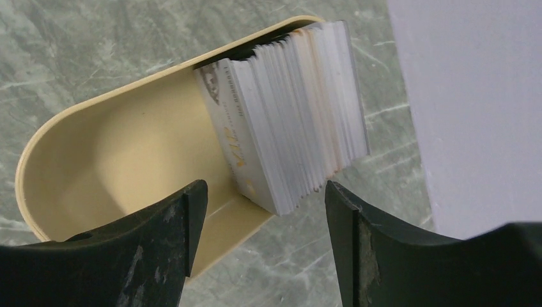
remaining stroke from the gripper tips to the tan tray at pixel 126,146: 0.8 inches.
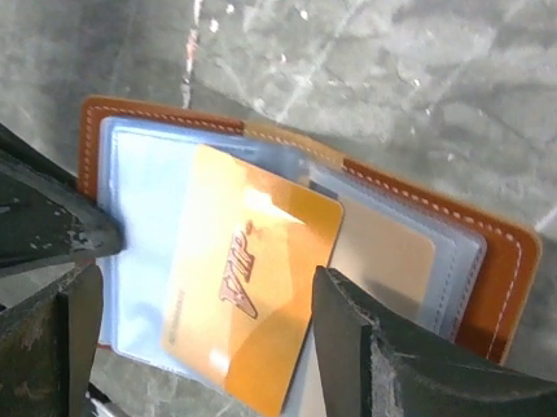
remaining stroke from the gripper tips to the gold card at pixel 257,223: 1.2 inches.
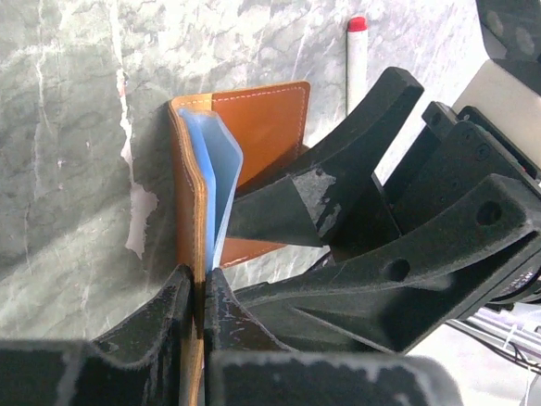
remaining stroke from the gripper tips to the red cap: 7.9 inches.
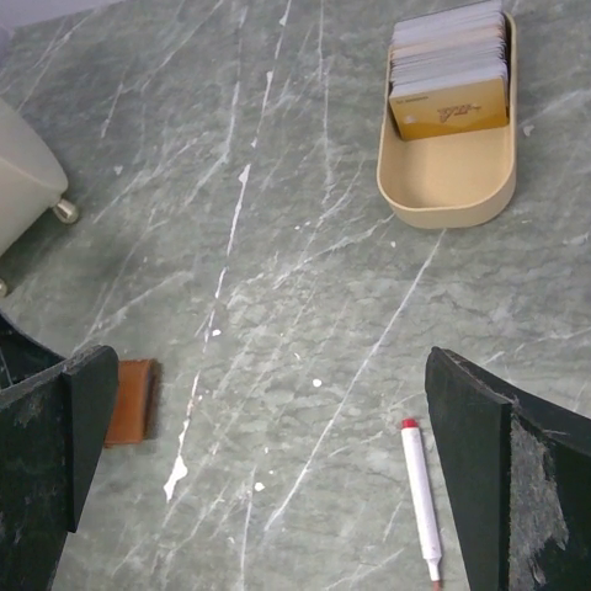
remaining stroke from the gripper tips to the tan oval tray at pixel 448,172: 11.0 inches.
